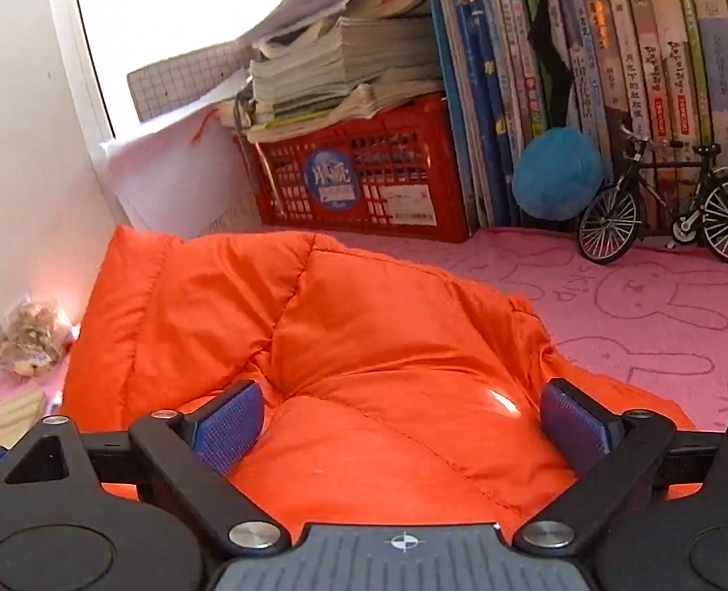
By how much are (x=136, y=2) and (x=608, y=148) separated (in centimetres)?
64.3

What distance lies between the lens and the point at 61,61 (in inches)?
19.51

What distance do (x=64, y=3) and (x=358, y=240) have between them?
1.674 feet

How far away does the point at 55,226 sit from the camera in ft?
1.77

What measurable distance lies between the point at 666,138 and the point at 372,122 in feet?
0.91

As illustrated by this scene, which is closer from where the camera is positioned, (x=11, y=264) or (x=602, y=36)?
(x=602, y=36)

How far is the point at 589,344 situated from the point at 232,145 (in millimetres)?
575

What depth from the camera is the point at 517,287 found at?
0.36 m

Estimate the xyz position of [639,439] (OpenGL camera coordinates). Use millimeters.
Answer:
(49, -27, -78)

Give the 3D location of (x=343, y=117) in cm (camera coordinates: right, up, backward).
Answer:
(-1.8, 14.5, -39.2)

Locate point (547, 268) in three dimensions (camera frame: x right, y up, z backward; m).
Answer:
(0.141, 0.020, -0.366)

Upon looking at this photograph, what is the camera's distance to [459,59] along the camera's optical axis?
0.39 metres

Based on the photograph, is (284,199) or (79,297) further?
(284,199)

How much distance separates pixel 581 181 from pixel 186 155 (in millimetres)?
519

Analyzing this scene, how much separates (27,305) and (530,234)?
0.52 m

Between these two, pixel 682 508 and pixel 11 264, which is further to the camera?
pixel 11 264

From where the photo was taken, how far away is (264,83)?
0.52 m

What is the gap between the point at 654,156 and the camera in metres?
0.34

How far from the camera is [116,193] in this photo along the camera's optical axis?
0.59 meters

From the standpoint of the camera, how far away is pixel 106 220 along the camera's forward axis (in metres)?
0.58

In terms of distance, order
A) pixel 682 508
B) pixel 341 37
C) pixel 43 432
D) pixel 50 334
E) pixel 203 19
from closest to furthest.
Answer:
pixel 682 508 → pixel 43 432 → pixel 341 37 → pixel 50 334 → pixel 203 19

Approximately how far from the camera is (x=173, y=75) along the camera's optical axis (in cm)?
62.2

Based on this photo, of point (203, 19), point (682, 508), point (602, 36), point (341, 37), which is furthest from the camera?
point (203, 19)
